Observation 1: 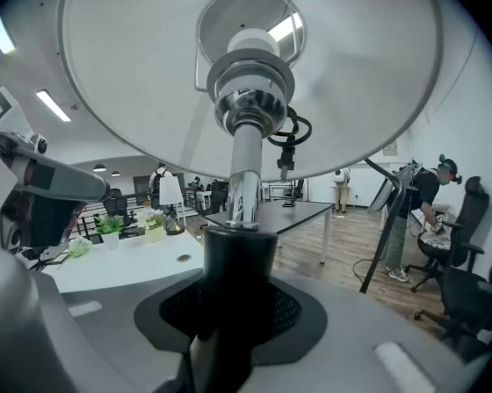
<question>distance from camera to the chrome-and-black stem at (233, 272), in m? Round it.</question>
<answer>0.06 metres</answer>
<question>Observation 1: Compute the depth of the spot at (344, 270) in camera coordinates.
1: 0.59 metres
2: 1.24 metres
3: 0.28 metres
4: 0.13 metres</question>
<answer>2</answer>
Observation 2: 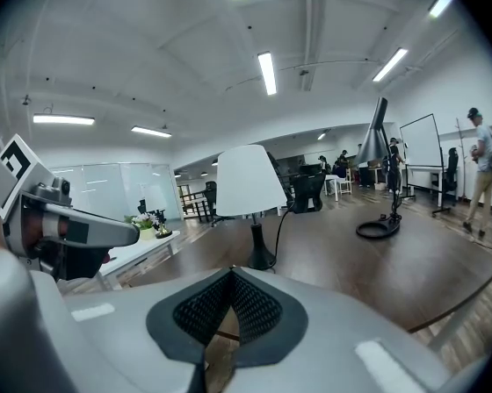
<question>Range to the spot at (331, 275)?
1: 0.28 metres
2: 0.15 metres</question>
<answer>1</answer>
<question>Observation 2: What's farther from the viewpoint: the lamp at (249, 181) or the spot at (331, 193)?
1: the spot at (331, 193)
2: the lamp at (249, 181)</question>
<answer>1</answer>
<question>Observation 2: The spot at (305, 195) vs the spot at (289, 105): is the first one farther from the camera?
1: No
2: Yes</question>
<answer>1</answer>
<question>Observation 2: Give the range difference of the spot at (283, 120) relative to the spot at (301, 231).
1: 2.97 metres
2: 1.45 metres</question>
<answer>1</answer>
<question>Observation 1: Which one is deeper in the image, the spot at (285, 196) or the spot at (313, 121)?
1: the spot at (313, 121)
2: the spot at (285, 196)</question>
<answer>2</answer>
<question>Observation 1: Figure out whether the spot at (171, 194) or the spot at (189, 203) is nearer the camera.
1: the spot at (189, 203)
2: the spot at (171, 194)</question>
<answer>2</answer>
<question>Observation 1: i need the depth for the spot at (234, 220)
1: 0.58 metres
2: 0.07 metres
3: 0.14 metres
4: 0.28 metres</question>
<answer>2</answer>
